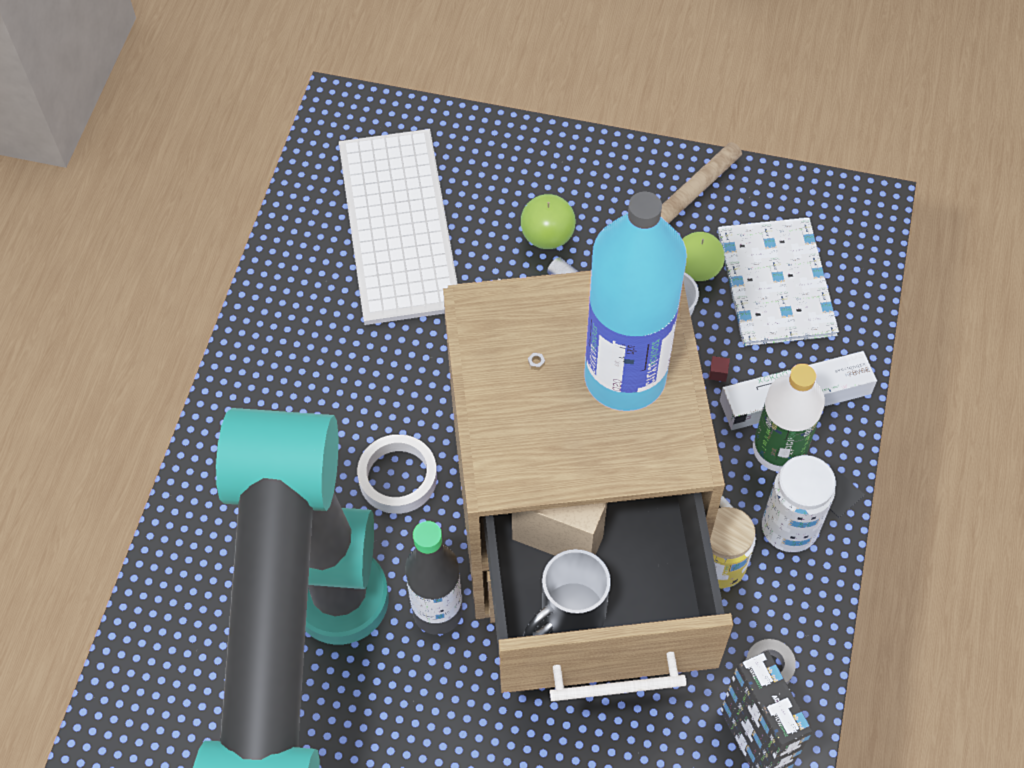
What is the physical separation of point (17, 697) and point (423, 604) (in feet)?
4.065

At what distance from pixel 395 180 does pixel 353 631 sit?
0.666m

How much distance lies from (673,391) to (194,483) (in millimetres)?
652

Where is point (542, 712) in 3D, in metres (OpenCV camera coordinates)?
(0.035, 0.382, 1.794)

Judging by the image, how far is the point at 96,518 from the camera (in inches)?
112.40

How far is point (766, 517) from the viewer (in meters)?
1.867

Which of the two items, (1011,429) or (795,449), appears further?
(1011,429)

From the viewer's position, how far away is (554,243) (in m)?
2.069

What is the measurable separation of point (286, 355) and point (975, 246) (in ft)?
5.500

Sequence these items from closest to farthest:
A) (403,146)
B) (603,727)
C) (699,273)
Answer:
1. (603,727)
2. (699,273)
3. (403,146)

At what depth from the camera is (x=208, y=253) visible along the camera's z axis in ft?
10.296

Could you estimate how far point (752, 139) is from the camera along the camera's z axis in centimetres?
326.9

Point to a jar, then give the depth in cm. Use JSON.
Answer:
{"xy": [732, 545], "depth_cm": 178.1}

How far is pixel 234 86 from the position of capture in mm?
3348

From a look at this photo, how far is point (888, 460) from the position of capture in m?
2.902

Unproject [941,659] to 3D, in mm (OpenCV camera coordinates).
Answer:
(755, 484, 2714)

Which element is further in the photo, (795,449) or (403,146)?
(403,146)

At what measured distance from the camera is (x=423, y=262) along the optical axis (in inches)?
81.79
